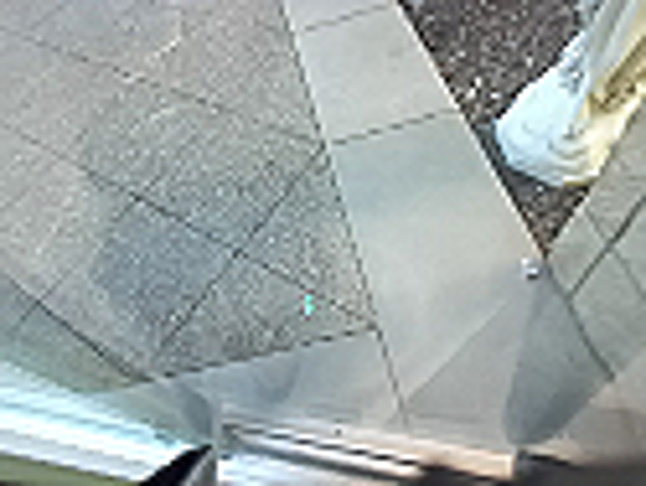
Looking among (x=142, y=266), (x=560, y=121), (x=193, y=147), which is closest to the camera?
(x=560, y=121)

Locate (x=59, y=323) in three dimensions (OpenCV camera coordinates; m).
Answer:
(-0.636, 0.193, 1.093)

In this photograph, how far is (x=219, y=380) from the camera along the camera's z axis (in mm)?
1025

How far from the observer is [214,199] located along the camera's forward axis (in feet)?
4.167

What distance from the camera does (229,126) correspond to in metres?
1.401

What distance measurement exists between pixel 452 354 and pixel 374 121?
68.5cm

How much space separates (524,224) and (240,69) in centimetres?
100.7

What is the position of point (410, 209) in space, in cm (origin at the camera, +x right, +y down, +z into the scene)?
(21.5, -8.4, 116.1)

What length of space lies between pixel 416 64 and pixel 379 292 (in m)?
0.754

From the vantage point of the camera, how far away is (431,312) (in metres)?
1.022

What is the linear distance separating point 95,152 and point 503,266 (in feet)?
3.979

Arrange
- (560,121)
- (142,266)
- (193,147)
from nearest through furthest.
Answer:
1. (560,121)
2. (142,266)
3. (193,147)

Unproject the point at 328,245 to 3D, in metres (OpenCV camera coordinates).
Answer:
(0.011, 0.006, 1.152)

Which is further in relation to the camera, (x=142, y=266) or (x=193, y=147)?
(x=193, y=147)

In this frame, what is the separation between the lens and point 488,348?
973 millimetres

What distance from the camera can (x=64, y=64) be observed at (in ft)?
5.416

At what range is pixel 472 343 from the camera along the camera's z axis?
0.979 metres

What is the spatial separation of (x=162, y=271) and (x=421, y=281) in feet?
2.095

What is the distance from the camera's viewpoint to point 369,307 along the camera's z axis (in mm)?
1055

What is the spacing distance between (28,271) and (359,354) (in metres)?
0.906

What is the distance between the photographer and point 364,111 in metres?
1.354

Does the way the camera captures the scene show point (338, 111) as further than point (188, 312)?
Yes
